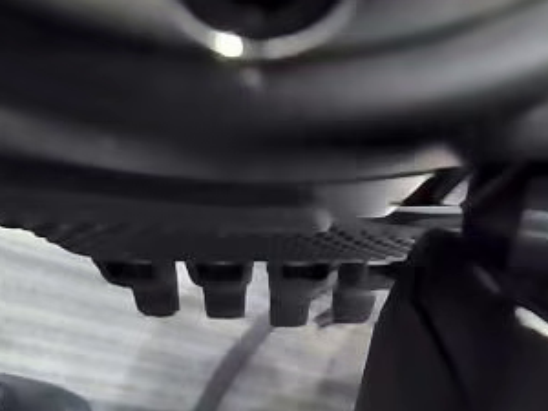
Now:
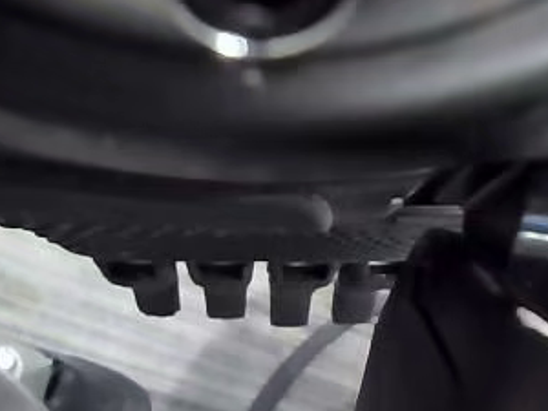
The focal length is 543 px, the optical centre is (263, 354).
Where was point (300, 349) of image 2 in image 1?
[241, 342]
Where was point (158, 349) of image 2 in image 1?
[94, 358]
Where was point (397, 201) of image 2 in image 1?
on the gripper
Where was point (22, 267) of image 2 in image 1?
out of view
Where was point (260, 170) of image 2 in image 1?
on the gripper
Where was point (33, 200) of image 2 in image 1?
on the gripper
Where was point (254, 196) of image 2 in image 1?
on the gripper
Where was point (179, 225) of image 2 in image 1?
on the gripper
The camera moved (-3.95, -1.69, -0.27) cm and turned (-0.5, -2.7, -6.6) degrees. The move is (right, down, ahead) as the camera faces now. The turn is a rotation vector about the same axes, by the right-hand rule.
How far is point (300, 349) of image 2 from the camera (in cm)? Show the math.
Same point in image 1: (241, 342)
Lens distortion: small
With the camera's turn undone = (241, 342) rotated by (0.5, 2.7, 6.6) degrees = (268, 336)
Shift in x = 268 − 300 = -32 px
Pixels from centre = 268 − 263 = 5 px
Depth = (focal length × move right − pixels from centre × move ahead) ÷ shift = (543 × (-3.95) − 5 × (-0.27)) ÷ (-32) = (-2144.85 − (-1.35)) ÷ (-32) = -2143.5 ÷ (-32) = 67.0 cm
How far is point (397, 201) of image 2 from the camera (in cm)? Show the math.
Same point in image 1: it moves with the camera, so can't triangulate
Depth ≈ 6.6 cm
